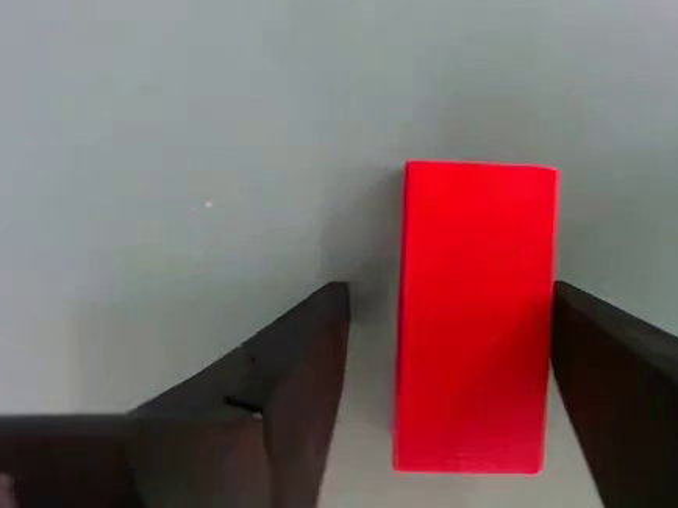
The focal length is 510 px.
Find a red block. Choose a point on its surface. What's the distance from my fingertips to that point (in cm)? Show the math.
Where the fingertips would meet: pixel (459, 311), depth ≈ 10.9 cm
Red block: pixel (480, 205), depth ≈ 9.1 cm
Ahead = object depth − fingertip depth = 9.1 − 10.9 = -1.8 cm
Right of the fingertips ≈ 0.2 cm
Down from the fingertips ≈ -2.2 cm
Distance = √(ahead² + right² + down²) = √((-1.8)² + 0.2² + (-2.2)²) = 2.8 cm
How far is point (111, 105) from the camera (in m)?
0.107
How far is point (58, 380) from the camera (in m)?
0.108
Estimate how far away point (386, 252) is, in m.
0.111
